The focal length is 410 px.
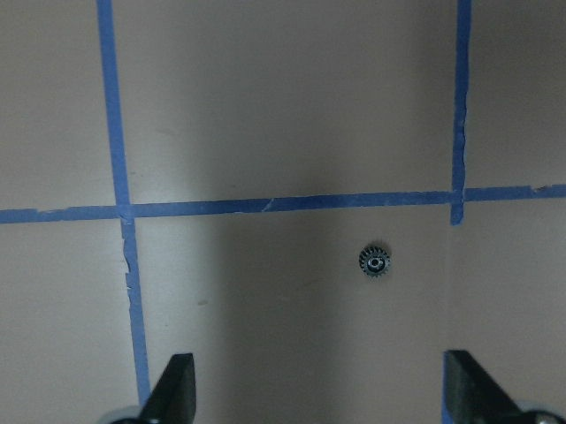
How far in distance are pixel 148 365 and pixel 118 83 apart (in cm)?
21.2

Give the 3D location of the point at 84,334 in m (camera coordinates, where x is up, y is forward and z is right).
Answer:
(-0.093, 0.315, -0.154)

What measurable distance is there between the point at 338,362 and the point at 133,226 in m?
0.189

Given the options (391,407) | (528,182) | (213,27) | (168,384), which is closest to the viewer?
(168,384)

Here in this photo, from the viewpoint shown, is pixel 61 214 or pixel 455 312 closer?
pixel 61 214

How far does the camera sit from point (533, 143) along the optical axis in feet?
0.975

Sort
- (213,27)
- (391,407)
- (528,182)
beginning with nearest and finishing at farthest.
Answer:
(213,27)
(528,182)
(391,407)

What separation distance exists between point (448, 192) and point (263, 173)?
13.6 cm

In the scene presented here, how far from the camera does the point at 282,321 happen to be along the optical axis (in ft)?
1.038

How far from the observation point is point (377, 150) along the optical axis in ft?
0.969

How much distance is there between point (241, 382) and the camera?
325 millimetres

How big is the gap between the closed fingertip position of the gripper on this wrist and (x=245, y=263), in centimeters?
15.5

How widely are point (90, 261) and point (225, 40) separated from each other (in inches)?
7.36

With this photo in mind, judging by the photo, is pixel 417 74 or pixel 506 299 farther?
pixel 506 299

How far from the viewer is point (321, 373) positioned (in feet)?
1.066

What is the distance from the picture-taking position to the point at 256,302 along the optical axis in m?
0.313

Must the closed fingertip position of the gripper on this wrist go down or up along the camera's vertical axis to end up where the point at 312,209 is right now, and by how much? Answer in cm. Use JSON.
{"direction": "up", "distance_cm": 6.0}

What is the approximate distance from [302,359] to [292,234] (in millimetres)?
101

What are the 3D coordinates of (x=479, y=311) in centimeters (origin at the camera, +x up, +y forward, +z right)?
(-7.6, 31.9, 15.1)

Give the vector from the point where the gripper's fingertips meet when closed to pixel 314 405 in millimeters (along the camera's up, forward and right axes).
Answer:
(-97, 170, 11)

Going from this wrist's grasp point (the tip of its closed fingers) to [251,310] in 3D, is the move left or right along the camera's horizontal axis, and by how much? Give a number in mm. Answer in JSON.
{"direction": "left", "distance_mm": 38}

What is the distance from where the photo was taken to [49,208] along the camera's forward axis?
297mm

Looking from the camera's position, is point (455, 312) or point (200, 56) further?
point (455, 312)

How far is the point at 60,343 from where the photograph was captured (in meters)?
0.315

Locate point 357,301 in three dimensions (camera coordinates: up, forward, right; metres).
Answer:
(-0.068, 0.315, 0.056)

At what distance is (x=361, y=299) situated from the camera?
31.5 centimetres

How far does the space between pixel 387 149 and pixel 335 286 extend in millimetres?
109
